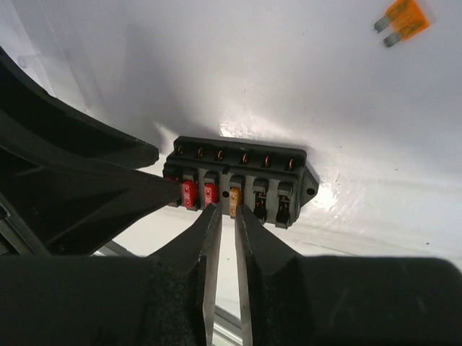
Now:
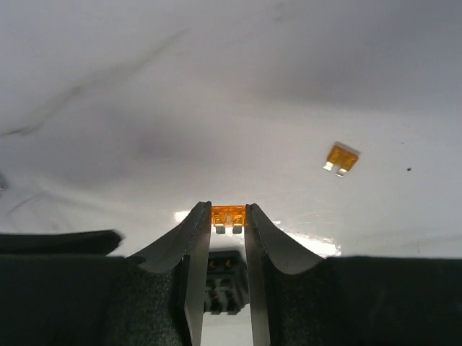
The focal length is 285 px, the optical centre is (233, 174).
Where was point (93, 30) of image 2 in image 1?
out of view
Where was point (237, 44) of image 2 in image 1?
out of view
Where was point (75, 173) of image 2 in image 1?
out of view
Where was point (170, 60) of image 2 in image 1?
out of view
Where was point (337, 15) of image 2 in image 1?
out of view
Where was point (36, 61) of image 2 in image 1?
out of view
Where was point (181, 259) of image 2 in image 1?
on the gripper
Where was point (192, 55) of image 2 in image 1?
out of view
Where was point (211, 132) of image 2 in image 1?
out of view
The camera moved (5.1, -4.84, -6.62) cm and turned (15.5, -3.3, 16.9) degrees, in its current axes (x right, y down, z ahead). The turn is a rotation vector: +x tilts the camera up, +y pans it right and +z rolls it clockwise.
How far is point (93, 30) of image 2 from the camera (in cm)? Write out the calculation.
Same point in image 1: out of view, so can't triangulate
Depth by eye ≈ 22.2 cm
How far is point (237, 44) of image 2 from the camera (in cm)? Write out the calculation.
Same point in image 1: out of view, so can't triangulate
Depth by eye ≈ 19.7 cm
